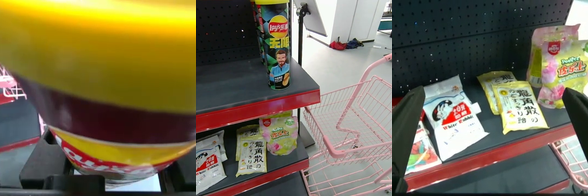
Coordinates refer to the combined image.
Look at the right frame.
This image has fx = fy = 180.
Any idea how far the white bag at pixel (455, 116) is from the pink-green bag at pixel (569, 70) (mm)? 344 millimetres.
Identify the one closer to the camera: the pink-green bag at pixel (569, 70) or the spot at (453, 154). The spot at (453, 154).
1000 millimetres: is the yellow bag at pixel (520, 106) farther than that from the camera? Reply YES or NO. NO.
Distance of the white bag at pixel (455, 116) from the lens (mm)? 486 millimetres.
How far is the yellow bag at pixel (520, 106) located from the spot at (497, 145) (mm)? 140 millimetres.
